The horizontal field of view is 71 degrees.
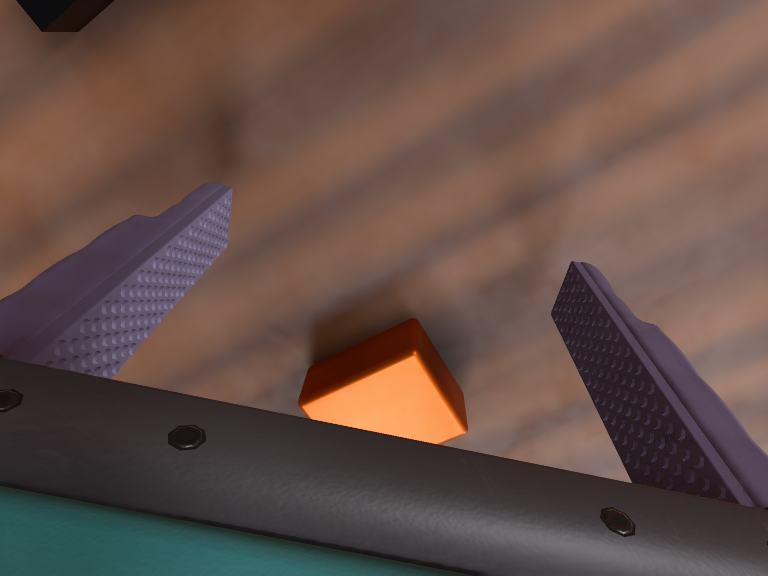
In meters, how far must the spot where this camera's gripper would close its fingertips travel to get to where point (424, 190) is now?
0.031

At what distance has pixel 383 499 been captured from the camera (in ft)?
0.224

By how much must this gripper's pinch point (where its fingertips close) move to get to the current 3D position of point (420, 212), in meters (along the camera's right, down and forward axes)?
(0.010, -0.018, 0.017)

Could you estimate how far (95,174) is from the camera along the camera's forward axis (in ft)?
0.739

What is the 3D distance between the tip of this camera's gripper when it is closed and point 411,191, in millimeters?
30

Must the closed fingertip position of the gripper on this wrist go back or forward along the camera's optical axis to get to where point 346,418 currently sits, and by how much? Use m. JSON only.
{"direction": "forward", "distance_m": 0.027}

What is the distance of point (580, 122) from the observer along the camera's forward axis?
20.7 cm

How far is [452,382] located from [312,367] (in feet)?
0.216

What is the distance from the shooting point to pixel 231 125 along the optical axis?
0.702 feet

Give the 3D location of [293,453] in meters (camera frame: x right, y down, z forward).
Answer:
(-0.012, 0.022, 0.072)

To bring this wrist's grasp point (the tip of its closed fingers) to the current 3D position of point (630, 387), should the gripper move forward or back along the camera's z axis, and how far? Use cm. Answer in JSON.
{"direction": "back", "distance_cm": 6.4}

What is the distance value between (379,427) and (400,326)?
0.045 metres

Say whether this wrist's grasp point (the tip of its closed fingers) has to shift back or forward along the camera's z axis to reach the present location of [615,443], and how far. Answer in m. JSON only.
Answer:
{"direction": "back", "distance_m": 0.062}

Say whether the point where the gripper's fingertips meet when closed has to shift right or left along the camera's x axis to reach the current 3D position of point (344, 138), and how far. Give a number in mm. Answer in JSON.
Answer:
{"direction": "left", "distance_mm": 21}

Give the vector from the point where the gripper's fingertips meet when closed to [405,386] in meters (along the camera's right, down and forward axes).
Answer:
(0.004, 0.055, 0.019)

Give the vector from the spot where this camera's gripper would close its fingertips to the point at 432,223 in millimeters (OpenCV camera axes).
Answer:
(15, -13, 19)

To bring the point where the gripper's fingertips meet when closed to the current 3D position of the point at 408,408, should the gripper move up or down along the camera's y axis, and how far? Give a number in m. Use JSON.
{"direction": "down", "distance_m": 0.065}

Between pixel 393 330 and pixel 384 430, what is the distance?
4.4cm

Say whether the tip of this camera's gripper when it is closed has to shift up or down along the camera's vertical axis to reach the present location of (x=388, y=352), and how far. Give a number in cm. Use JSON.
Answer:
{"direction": "down", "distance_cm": 4.1}

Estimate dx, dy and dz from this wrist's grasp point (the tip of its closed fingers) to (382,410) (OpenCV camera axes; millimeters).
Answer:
(-6, 66, 25)
